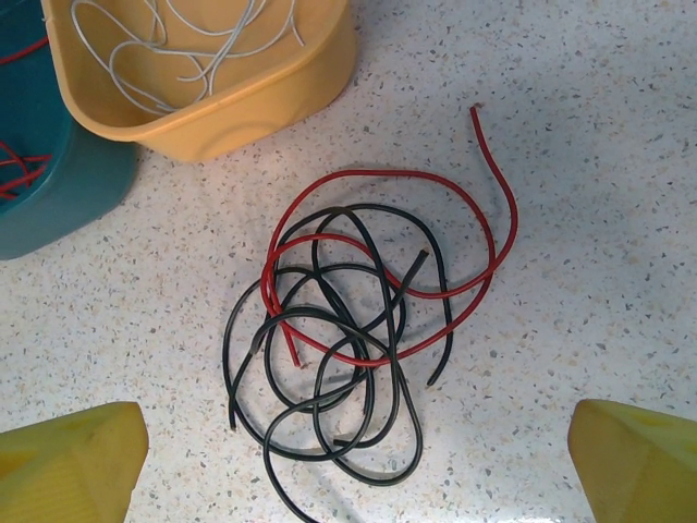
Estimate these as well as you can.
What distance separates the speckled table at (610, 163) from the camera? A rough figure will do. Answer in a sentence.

Seen from the camera, the speckled table at (610, 163) lies at a depth of 8 inches.

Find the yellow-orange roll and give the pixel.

I can't spot any yellow-orange roll.

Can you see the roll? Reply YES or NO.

NO

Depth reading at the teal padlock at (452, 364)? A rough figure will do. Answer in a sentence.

I can't tell, because I don't see any teal padlock.

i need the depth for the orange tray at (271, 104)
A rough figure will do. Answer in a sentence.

The depth of the orange tray at (271, 104) is 9 inches.

